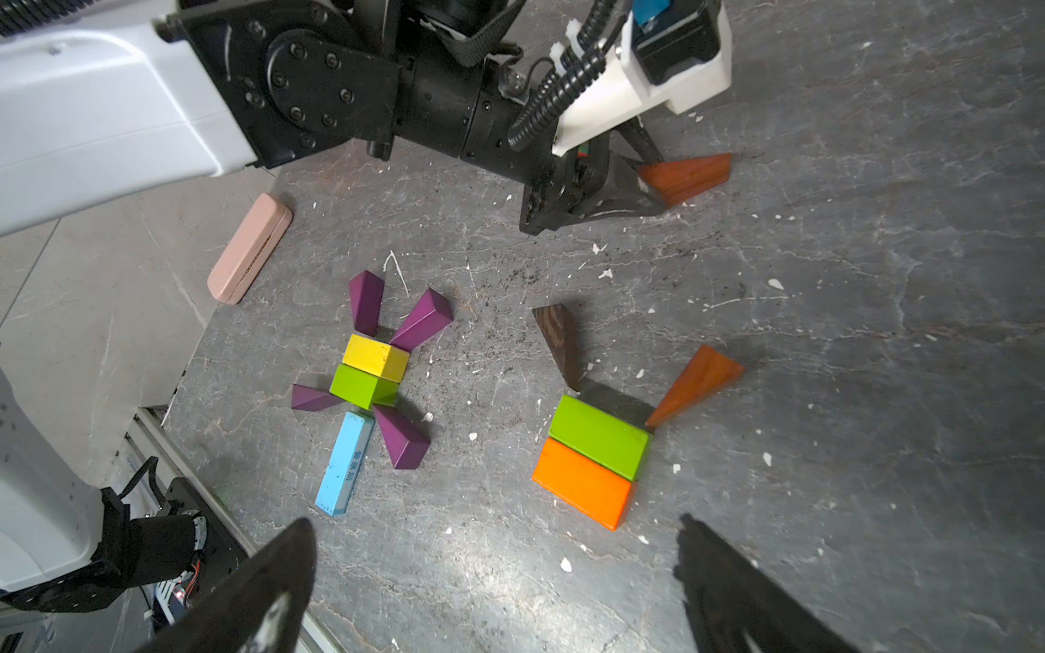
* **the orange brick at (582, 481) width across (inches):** 1.2
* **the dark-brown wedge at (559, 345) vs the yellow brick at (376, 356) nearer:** dark-brown wedge
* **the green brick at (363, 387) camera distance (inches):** 13.5
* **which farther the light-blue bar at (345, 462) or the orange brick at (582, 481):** light-blue bar
